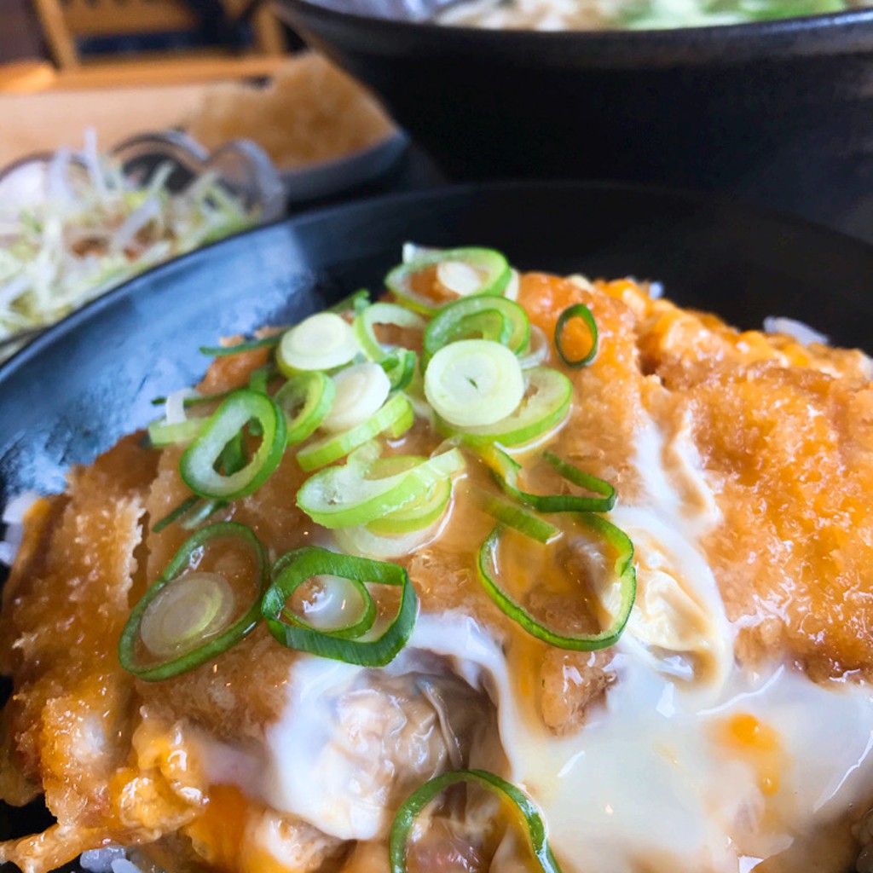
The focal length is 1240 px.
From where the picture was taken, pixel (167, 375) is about 0.207m away.
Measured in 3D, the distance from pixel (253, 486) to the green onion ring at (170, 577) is 0.016m.
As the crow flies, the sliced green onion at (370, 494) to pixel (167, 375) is 0.068m.
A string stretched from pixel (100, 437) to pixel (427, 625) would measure 0.078m.
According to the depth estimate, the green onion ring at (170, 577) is 0.154m from the camera.
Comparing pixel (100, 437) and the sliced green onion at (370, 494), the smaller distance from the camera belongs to the sliced green onion at (370, 494).
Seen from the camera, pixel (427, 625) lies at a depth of 0.145m.
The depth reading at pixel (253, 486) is 0.159m.
